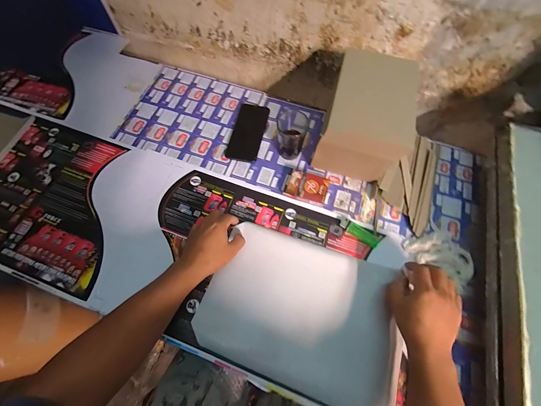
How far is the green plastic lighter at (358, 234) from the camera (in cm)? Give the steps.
Opposite edges: (339, 219), (379, 242)
True size parallel to the image plane ≈ 9.3 cm
Size in the image = √((379 − 339)² + (242 − 219)²) = 46 px
Focal length ≈ 240 px
Distance = focal length × true size ÷ size in the image = 240 × 9.3 ÷ 46 = 48.5 cm
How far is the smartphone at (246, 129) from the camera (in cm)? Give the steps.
Opposite edges: (256, 104), (238, 161)
True size parallel to the image plane ≈ 14.1 cm
Size in the image = √((256 − 238)² + (161 − 104)²) = 60 px
Distance = focal length × true size ÷ size in the image = 240 × 14.1 ÷ 60 = 56.4 cm
